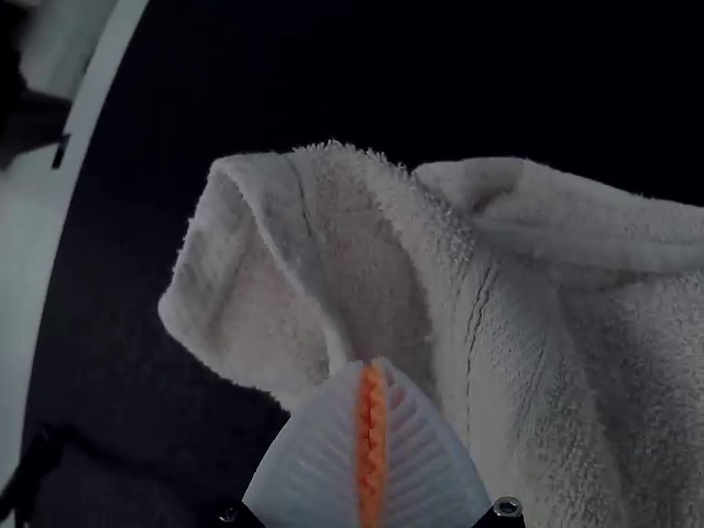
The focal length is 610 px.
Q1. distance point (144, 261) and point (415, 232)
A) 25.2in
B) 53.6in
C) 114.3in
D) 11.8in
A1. D

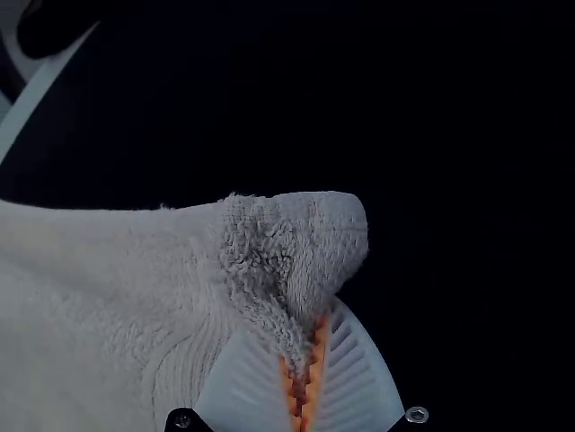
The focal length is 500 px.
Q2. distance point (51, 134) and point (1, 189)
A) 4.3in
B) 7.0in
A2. A

